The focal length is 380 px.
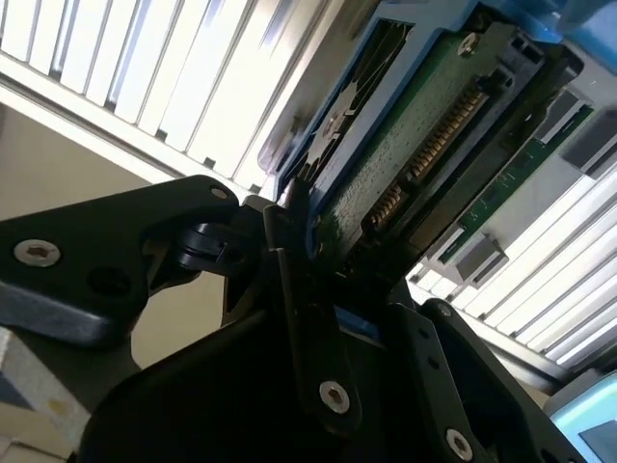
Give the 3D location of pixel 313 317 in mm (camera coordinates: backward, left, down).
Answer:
(-83, -2, 19)

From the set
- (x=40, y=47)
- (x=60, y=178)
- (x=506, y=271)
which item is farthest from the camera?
(x=60, y=178)

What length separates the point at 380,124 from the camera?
11.4 cm

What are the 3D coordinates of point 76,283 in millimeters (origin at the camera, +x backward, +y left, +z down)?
(-65, 40, 9)

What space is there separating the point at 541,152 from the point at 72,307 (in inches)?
10.49

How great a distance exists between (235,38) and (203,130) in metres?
0.070

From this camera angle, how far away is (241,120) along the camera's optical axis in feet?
0.915

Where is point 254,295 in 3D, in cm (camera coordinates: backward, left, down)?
(-9.5, 1.3, 1.7)

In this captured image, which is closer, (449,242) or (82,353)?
(82,353)

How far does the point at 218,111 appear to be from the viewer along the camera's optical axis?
0.277 m

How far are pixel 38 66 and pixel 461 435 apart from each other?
1.115ft

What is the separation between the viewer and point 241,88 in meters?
0.268

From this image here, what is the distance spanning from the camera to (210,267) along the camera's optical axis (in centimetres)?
10.7

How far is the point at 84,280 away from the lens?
0.218 ft

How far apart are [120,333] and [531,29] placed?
102 millimetres

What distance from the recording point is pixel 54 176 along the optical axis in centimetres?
122.0

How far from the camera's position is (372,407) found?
0.078m

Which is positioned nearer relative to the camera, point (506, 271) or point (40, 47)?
point (40, 47)

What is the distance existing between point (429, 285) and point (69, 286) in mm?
312

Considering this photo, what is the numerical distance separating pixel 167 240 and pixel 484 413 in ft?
0.292

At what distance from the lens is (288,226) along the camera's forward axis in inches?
4.74

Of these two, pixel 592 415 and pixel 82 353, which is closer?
pixel 82 353

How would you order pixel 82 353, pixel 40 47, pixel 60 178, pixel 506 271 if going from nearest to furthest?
pixel 82 353
pixel 40 47
pixel 506 271
pixel 60 178
